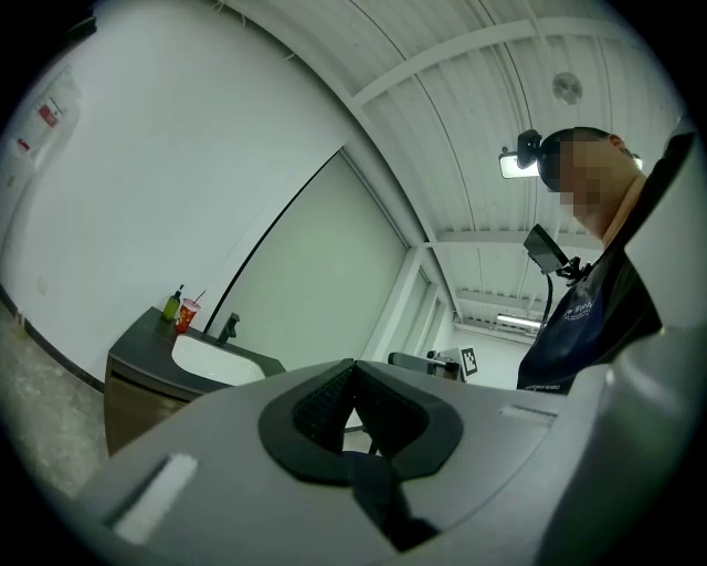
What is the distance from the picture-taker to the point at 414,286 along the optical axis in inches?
102.13

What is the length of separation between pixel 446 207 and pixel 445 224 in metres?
0.304

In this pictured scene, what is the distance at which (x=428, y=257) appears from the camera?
2.419 meters

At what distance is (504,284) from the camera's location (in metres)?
2.292

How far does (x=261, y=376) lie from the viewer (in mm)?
682

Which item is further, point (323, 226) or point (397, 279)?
point (397, 279)

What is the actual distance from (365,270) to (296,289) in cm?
76.8

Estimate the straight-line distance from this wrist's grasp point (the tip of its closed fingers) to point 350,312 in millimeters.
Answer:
1558

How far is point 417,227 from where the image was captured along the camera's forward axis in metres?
2.038

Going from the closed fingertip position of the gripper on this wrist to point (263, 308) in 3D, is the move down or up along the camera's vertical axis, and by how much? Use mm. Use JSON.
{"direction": "down", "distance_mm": 159}

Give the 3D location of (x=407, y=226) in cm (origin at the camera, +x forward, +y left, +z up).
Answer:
(200.6, -68.2, 66.2)

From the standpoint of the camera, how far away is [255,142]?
30.14 inches

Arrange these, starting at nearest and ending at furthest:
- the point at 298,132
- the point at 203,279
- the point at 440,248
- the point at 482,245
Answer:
1. the point at 203,279
2. the point at 298,132
3. the point at 482,245
4. the point at 440,248

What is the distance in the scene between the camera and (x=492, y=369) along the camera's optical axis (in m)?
2.952

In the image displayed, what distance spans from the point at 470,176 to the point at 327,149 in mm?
1361

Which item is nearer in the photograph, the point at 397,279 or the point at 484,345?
the point at 397,279

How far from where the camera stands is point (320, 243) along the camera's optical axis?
4.383ft

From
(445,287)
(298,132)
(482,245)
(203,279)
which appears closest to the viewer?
(203,279)

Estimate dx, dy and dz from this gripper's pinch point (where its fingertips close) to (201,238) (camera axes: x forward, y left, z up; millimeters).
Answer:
(564, 790, 260)

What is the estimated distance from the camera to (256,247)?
989 millimetres

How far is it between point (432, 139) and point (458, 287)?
113.20 inches

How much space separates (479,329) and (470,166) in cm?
387.2

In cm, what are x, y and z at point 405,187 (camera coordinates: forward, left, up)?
(159.9, -56.0, 96.5)

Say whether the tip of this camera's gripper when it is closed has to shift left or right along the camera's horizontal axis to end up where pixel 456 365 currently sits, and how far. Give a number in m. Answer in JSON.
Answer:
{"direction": "right", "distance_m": 0.180}

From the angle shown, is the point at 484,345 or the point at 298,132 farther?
the point at 484,345

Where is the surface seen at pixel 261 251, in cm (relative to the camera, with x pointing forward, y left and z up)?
(101.8, 60.9, 17.8)

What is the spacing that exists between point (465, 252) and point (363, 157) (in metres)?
1.948
